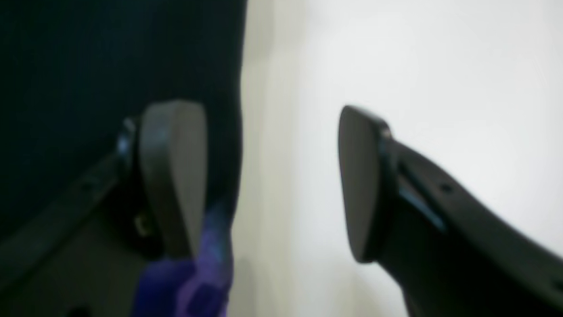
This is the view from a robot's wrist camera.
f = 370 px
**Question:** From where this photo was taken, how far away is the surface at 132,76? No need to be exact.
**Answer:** 6 in.

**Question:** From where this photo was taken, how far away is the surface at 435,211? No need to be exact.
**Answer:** 3 in.

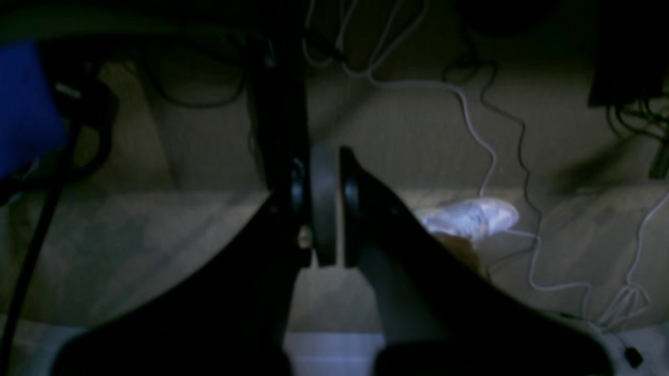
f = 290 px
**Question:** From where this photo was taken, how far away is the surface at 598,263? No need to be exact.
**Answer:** 37 in.

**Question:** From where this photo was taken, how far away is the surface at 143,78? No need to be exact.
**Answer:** 27 in.

